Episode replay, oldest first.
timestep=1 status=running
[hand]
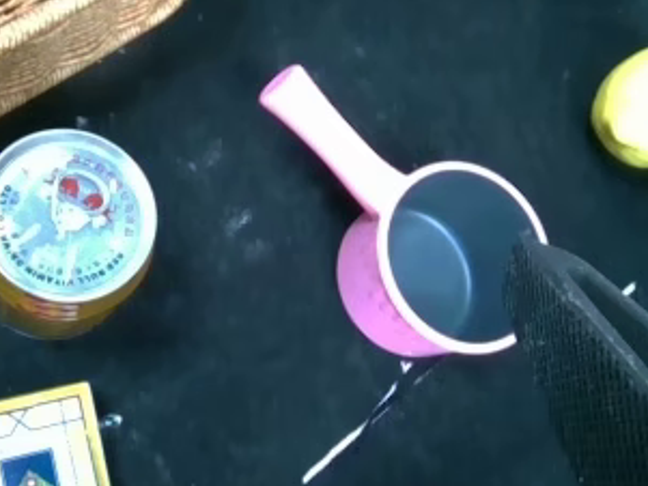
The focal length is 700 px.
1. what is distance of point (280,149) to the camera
Roughly 35.7 cm
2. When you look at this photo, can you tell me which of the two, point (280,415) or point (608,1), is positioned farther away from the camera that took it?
Point (608,1)
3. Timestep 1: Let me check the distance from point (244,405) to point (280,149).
Roughly 12.9 cm
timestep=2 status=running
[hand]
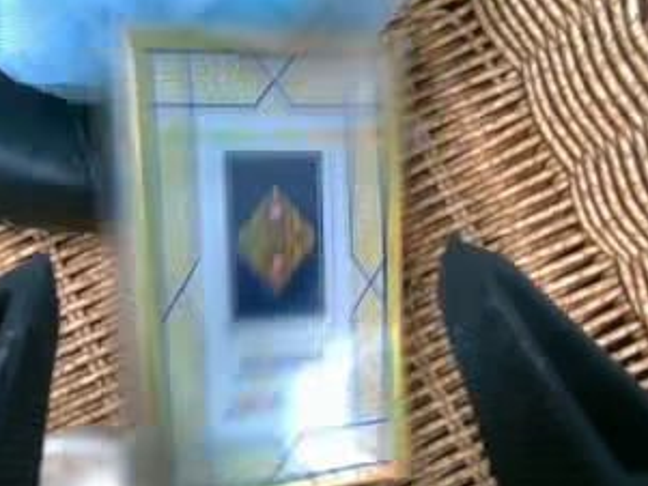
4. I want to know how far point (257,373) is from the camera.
Roughly 15.2 cm
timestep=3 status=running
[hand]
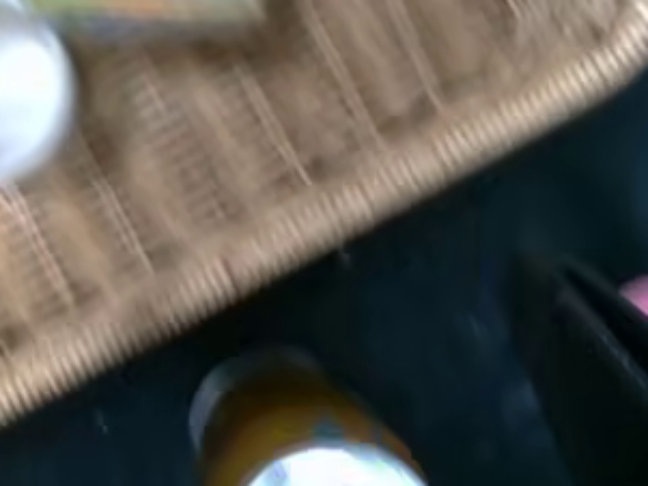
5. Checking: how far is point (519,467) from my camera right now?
Roughly 27.6 cm
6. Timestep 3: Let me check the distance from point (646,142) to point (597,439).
Roughly 19.9 cm
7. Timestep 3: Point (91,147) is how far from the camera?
Roughly 22.9 cm
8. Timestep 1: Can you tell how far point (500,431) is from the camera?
Roughly 37.2 cm
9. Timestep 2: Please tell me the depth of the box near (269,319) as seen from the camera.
Roughly 15.3 cm
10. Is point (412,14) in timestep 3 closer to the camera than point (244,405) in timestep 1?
Yes
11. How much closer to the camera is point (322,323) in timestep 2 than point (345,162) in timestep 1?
14.8 cm
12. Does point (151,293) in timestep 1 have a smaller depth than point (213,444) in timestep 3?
No
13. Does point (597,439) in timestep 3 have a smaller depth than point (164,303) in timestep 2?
Yes
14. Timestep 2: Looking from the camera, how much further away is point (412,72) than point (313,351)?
Roughly 6.7 cm
